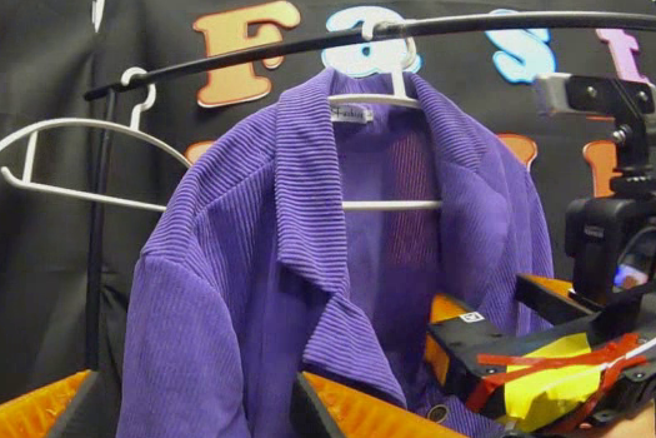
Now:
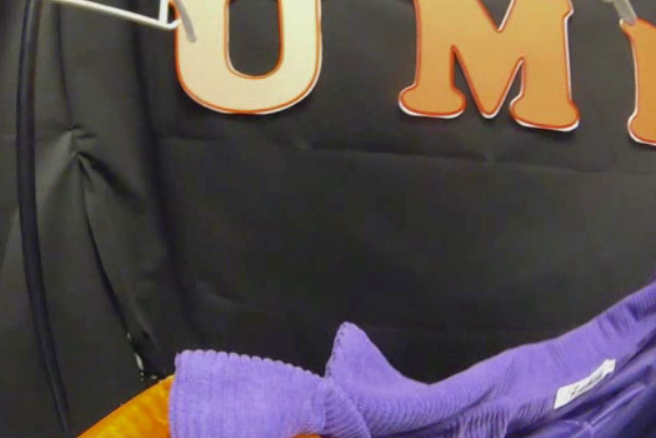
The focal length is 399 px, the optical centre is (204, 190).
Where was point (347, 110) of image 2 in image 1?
hidden
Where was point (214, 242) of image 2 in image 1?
hidden
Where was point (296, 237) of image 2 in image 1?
hidden
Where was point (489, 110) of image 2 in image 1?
hidden
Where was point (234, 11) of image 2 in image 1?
hidden
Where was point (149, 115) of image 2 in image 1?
hidden
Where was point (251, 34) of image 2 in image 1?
hidden
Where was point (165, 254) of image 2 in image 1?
hidden
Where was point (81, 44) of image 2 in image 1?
[111, 187]
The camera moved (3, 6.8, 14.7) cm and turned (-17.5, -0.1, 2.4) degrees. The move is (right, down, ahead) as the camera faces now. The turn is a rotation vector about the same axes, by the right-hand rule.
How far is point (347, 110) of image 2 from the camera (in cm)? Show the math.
In image 1: hidden, so can't triangulate
Depth ≈ 62.1 cm
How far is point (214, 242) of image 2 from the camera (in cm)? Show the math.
In image 1: hidden, so can't triangulate
Depth ≈ 77.8 cm
